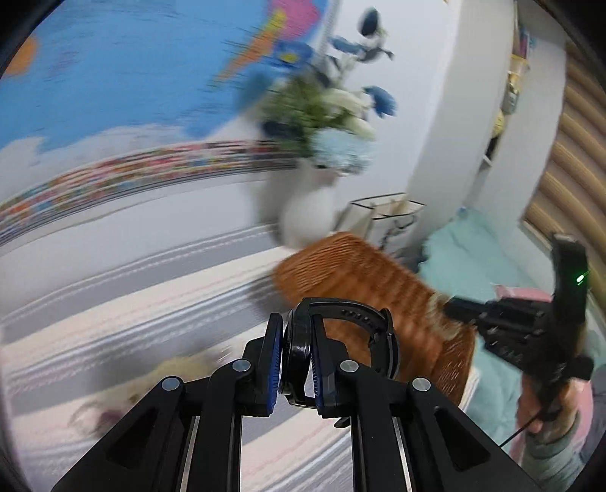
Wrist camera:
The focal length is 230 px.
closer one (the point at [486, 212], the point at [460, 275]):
point at [460, 275]
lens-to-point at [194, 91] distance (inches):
8.7
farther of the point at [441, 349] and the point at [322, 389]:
point at [441, 349]
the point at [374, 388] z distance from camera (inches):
2.5
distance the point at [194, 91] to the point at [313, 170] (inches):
8.1
